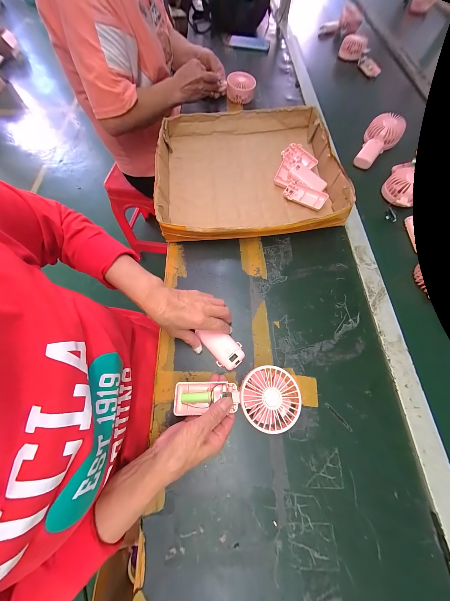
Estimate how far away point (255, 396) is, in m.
0.28
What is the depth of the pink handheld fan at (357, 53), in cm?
69.7
